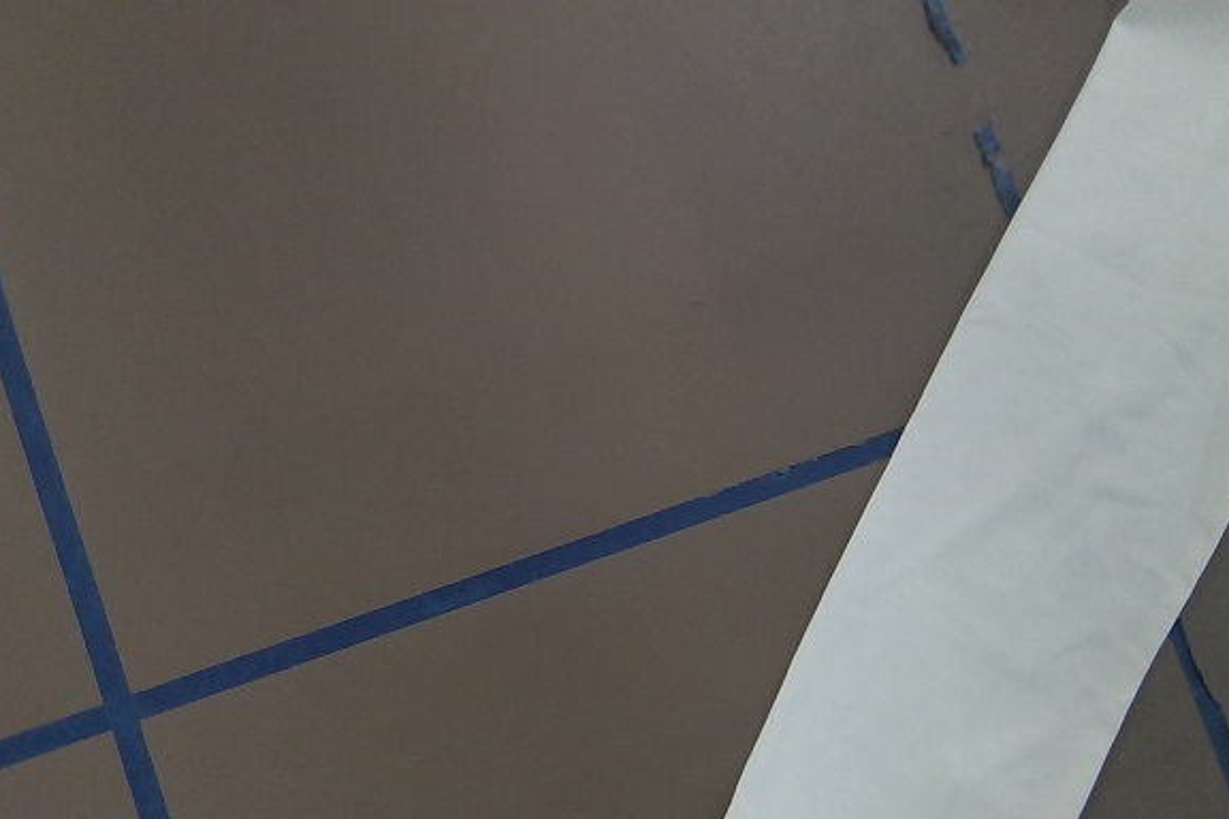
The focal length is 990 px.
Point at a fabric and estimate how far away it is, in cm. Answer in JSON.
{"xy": [1061, 489], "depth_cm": 39.8}
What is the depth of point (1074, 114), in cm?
42.1
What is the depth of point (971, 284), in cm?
40.8
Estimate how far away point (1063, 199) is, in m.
0.415
